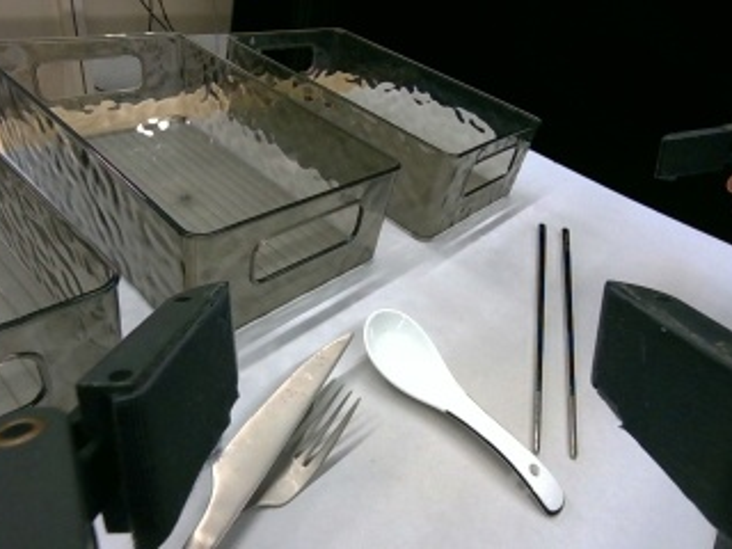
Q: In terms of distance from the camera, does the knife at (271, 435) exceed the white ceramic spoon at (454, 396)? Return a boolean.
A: False
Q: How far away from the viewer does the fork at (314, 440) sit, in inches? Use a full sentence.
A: The fork at (314, 440) appears at a camera distance of 9.5 inches.
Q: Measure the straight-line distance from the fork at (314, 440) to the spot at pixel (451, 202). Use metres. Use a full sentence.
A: The direct distance between the fork at (314, 440) and the spot at pixel (451, 202) works out to 0.218 metres.
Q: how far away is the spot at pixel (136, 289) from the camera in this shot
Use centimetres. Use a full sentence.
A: The spot at pixel (136, 289) lies at roughly 29.2 centimetres from the camera.
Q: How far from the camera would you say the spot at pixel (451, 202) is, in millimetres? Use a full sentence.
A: The camera sees the spot at pixel (451, 202) at a depth of 384 millimetres.
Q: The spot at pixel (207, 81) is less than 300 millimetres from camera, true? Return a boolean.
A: False
